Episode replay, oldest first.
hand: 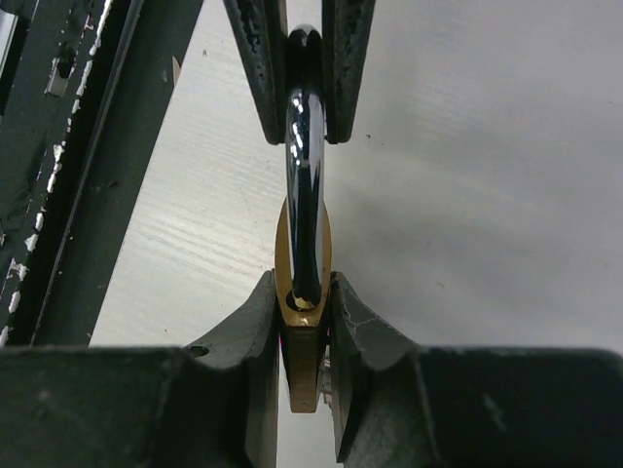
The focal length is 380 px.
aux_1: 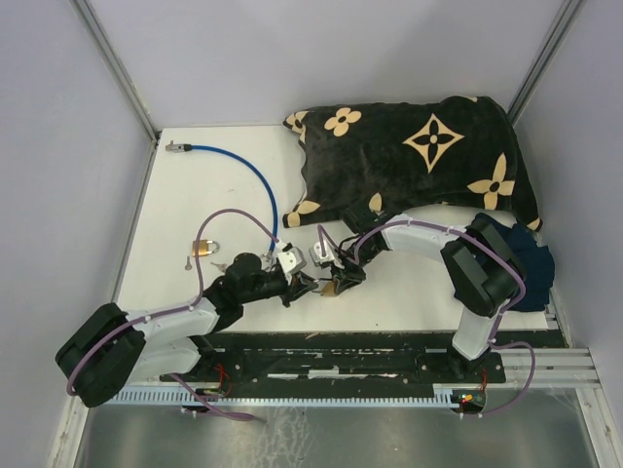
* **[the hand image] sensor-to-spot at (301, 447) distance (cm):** 18.1
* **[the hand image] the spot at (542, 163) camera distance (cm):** 16.1
